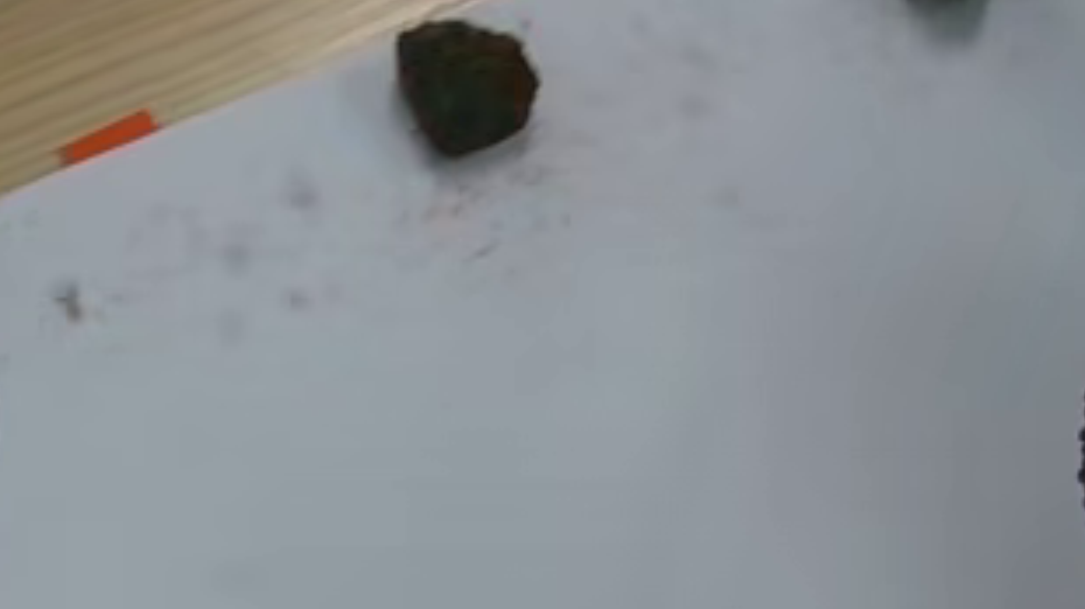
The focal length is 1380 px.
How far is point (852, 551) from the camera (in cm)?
24.9
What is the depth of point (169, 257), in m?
0.261
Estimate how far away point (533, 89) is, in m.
0.267
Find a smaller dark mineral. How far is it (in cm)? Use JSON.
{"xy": [467, 82], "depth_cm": 26.2}
